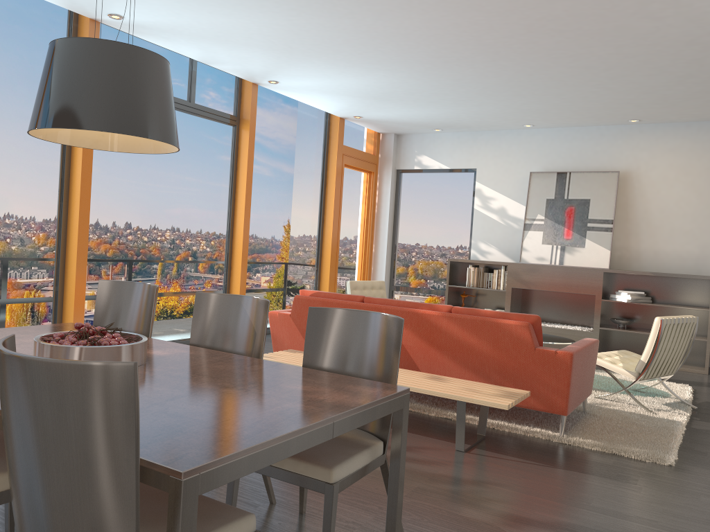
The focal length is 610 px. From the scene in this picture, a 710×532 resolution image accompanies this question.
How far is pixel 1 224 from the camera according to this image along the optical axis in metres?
5.18

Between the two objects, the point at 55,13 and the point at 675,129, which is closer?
the point at 55,13

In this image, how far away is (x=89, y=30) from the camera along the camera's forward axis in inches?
218

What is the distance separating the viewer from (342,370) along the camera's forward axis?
272 cm

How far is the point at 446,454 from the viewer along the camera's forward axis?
12.5 ft

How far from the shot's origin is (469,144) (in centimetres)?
956

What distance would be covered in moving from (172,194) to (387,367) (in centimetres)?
481

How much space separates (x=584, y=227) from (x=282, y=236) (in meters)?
4.13

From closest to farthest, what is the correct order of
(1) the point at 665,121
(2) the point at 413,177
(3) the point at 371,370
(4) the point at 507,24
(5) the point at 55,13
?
1. (3) the point at 371,370
2. (4) the point at 507,24
3. (5) the point at 55,13
4. (1) the point at 665,121
5. (2) the point at 413,177

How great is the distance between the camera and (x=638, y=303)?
767 centimetres

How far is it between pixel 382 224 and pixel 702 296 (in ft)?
15.5

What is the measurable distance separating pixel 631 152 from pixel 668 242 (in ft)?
4.30

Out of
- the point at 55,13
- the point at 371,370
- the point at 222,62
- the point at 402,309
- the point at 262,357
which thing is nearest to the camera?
the point at 371,370

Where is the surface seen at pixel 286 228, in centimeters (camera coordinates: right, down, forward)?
(-94, -44, 851)

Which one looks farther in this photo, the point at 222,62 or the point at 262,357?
the point at 222,62

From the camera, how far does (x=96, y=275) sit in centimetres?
598

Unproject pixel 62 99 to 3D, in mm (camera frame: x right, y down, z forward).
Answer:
(-1053, -582, 2215)

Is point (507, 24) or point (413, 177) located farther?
point (413, 177)

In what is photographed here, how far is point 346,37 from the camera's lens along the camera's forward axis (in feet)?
18.4

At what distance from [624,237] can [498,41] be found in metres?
4.12

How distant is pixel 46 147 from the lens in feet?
17.9

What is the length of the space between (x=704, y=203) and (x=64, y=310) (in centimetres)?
761

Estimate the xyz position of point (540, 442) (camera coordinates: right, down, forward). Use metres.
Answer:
(1.26, 1.24, 4.16)
